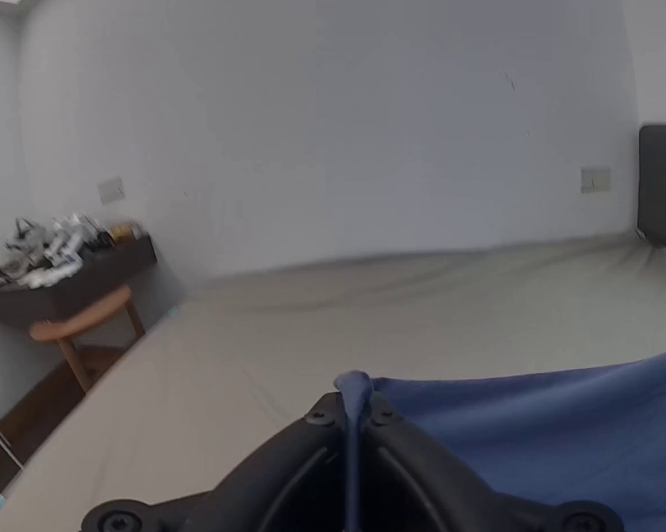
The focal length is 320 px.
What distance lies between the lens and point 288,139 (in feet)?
3.796

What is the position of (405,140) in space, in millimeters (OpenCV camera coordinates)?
(264, -462, 1107)

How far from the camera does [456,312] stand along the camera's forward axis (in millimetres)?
825

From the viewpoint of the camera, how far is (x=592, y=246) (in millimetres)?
1024

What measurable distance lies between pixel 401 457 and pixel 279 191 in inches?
48.46

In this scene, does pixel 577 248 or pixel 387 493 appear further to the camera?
pixel 577 248

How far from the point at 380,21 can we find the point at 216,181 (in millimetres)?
896

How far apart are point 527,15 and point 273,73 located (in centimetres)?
103.4

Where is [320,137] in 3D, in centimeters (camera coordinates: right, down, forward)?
(-5.0, -47.6, 114.2)

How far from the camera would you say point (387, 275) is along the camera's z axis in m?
1.101

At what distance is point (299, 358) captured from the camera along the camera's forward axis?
760mm

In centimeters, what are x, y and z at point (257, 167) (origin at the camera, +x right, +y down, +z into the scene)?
(-30.0, -38.4, 121.1)

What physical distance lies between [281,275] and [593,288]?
111.2 cm

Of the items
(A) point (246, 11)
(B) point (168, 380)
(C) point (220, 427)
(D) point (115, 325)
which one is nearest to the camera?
(C) point (220, 427)

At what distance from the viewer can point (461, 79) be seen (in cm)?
99.5

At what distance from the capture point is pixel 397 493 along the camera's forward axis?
0.234 feet

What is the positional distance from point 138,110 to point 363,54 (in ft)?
3.260

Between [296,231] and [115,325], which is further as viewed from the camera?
[115,325]

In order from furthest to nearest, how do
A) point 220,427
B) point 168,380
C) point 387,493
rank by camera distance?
1. point 168,380
2. point 220,427
3. point 387,493

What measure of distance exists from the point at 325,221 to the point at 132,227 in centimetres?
90.8

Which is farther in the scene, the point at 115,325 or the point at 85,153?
the point at 115,325

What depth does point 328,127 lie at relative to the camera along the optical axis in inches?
44.24

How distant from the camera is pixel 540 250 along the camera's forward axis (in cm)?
108.5
